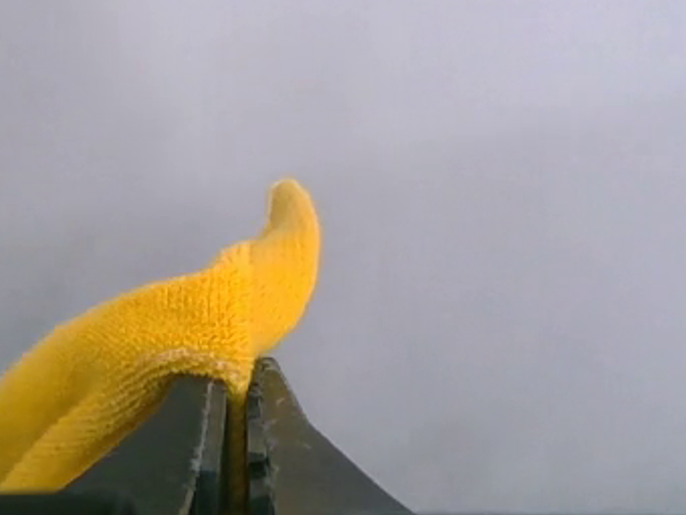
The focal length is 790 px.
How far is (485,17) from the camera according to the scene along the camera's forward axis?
360 mm

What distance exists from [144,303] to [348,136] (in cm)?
27.5

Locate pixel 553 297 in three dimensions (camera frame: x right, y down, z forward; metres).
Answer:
(0.125, 0.025, 0.489)

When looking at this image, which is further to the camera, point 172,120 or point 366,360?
point 366,360

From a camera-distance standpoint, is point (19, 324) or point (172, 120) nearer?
point (172, 120)

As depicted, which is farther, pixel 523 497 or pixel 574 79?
pixel 523 497

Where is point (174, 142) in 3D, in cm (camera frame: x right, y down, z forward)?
(-8.7, -5.9, 40.0)

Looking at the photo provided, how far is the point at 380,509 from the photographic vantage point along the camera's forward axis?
0.08m

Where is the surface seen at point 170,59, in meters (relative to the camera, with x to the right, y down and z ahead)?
(-0.082, -0.093, 0.366)

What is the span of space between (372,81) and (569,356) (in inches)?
9.80

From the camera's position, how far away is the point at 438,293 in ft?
1.59

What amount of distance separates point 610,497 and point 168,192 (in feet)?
1.49

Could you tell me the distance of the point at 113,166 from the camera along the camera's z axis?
41.0cm

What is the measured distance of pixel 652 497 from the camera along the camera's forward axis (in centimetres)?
66.1

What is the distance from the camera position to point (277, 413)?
0.11 meters

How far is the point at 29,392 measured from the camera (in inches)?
5.79

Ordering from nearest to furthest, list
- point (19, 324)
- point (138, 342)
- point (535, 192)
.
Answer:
point (138, 342)
point (535, 192)
point (19, 324)

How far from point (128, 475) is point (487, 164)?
1.163 feet

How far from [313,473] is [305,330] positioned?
0.42 meters

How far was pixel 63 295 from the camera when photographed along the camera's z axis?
48.0 centimetres

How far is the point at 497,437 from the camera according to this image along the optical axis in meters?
0.60

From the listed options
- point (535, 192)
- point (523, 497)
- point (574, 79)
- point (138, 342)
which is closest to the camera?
point (138, 342)

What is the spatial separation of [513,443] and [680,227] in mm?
225
